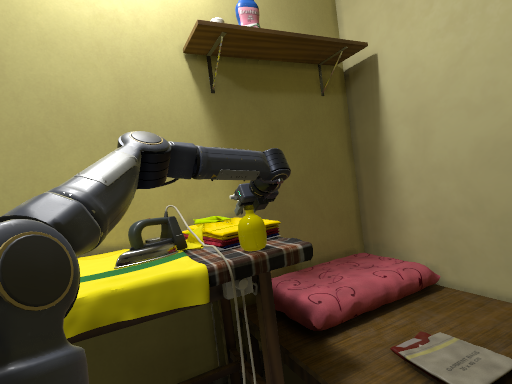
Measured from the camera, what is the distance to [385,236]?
5.526 feet

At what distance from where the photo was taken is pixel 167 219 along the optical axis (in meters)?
1.016

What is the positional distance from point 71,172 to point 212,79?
73.3 centimetres

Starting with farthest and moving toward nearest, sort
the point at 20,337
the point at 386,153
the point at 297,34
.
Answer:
the point at 386,153
the point at 297,34
the point at 20,337

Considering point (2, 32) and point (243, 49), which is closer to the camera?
point (2, 32)

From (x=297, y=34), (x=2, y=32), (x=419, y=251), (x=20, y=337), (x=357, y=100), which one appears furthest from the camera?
(x=357, y=100)

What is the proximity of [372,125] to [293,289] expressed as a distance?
39.21 inches

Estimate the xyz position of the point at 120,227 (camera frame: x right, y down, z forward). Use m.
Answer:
(-0.555, 0.145, 1.243)

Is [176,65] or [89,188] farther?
[176,65]

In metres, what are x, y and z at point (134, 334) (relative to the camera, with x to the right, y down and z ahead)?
(-0.501, 0.588, 1.252)

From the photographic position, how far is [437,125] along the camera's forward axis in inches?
53.33

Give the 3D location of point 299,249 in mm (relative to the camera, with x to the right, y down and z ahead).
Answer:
(129, 170, 899)

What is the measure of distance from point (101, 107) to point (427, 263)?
163.4 cm

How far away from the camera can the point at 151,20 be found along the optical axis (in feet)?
4.356

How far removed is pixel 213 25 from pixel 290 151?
709mm

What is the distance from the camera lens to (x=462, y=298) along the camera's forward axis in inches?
49.60

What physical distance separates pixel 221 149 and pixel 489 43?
1.172m

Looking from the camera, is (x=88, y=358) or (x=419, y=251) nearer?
(x=88, y=358)

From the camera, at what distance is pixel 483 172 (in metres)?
1.214

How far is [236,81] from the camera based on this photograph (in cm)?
149.8

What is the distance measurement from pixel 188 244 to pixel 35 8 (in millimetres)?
1057

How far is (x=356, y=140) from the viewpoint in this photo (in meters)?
1.788

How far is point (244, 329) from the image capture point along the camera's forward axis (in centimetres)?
142.2
